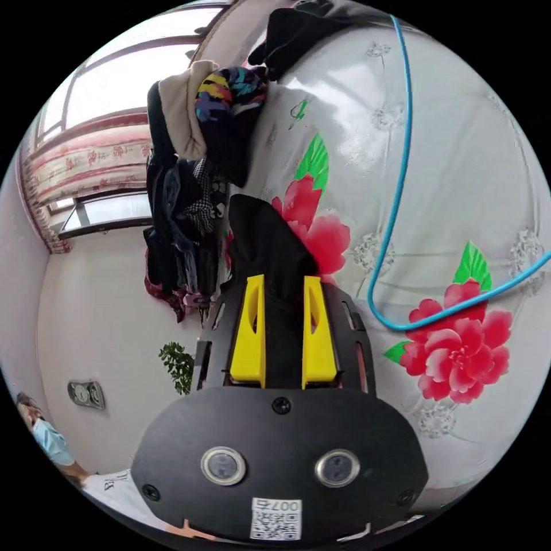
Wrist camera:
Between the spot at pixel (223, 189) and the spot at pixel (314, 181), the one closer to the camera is the spot at pixel (314, 181).
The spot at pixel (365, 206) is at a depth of 4 inches.
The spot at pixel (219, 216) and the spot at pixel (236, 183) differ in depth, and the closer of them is the spot at pixel (236, 183).
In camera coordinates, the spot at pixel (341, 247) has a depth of 5 inches.
